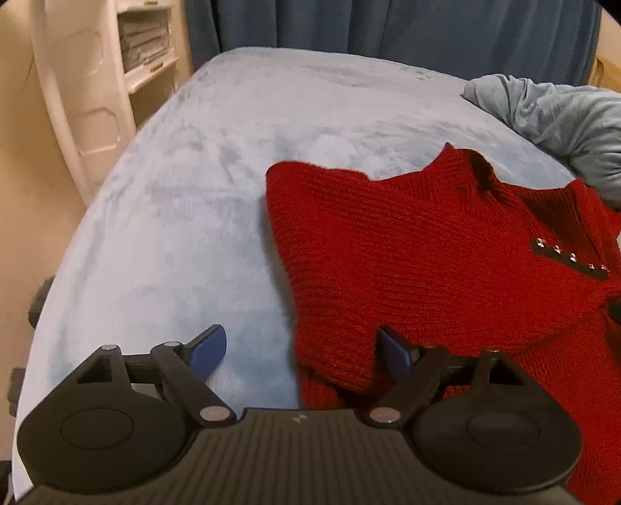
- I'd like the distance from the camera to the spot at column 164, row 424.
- 2.1 in
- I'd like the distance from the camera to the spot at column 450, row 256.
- 7.3 in
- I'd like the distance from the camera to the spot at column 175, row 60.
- 30.7 in
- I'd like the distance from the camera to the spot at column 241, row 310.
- 7.2 in
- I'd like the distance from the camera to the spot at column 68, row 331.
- 6.2 in
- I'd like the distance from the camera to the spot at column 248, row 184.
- 10.8 in
